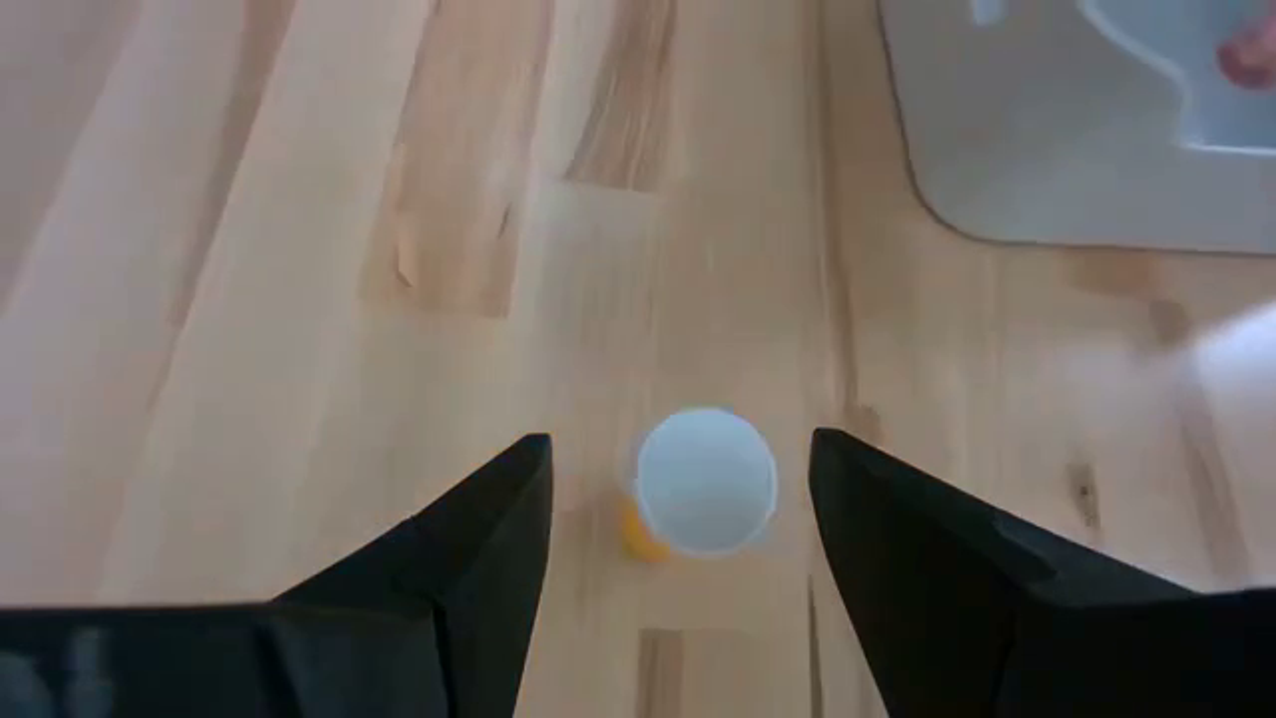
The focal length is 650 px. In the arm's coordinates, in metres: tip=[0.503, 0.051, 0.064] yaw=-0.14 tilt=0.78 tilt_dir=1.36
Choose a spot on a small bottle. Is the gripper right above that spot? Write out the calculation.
Small bottle: at (708, 479)
Spot straight below the gripper: (687, 477)
Error right in the image ≈ 0.003 m
Error up in the image ≈ -0.001 m
Image right, in the arm's axes = (cos(yaw), sin(yaw)) = (cos(-0.14), sin(-0.14)) = (0.990, -0.140)
Image up, in the arm's axes = (-sin(yaw), cos(yaw)) = (0.140, 0.990)
Move = error right × image right + error up × image up = 0.003 × (0.990, -0.140) + (-0.001) × (0.140, 0.990) = (0.003, -0.001) m
New position = tip + move = (0.503, 0.051) + (0.003, -0.001) = (0.506, 0.050) m
Length of the move = √(0.003² + (-0.001)²) = 0.003 m
Lined up (within 0.02 m)? 0.003 < 0.02, so yes
